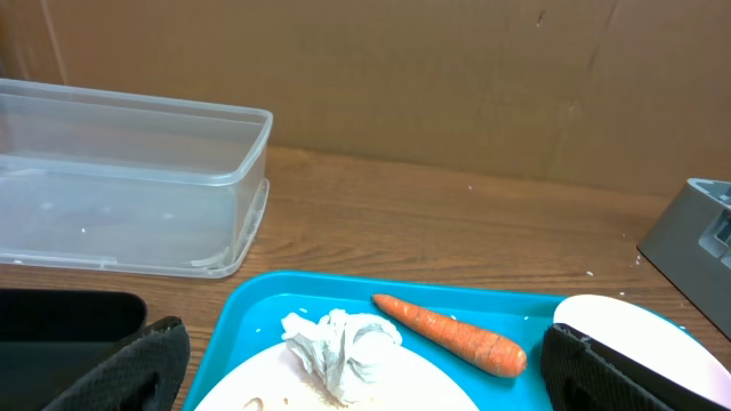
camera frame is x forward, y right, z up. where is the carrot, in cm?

[27.7, 8.4, -10.5]

